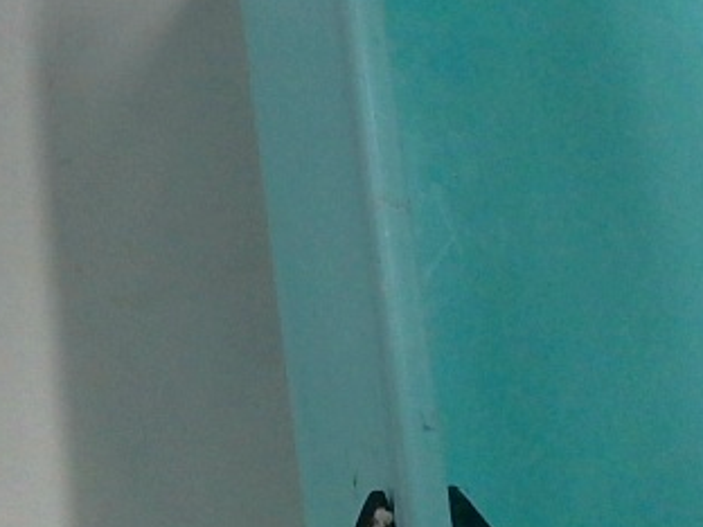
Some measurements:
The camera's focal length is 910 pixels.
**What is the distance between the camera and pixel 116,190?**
about 0.217 metres

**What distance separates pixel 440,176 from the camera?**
about 0.203 metres

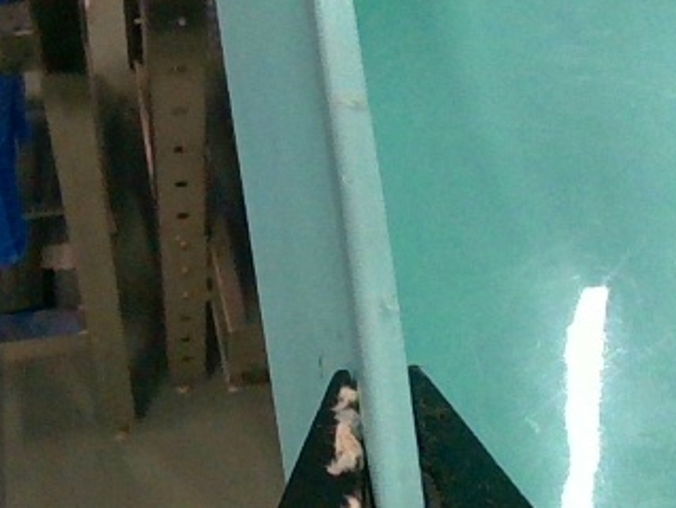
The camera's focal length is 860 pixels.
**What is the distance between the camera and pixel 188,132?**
about 0.770 metres

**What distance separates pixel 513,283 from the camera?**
about 0.195 metres

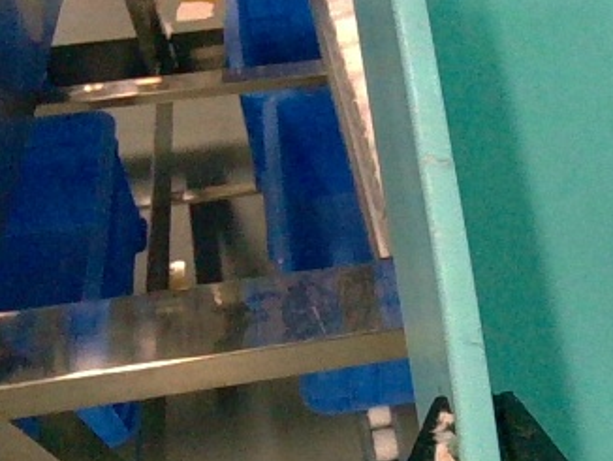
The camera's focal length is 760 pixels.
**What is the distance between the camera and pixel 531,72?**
about 0.191 metres

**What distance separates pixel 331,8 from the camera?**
about 0.499 metres

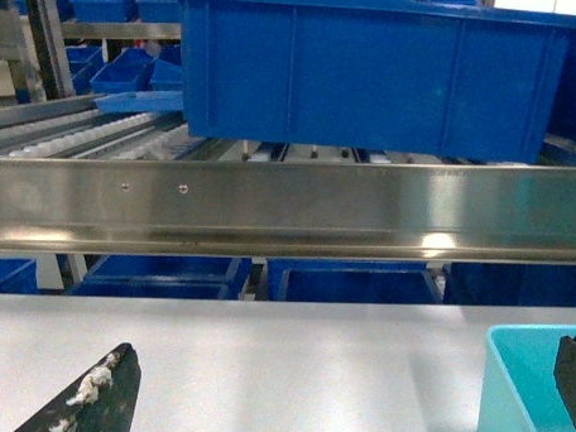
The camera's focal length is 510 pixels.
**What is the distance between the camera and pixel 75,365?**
about 0.511 metres

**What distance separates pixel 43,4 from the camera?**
about 1.151 metres

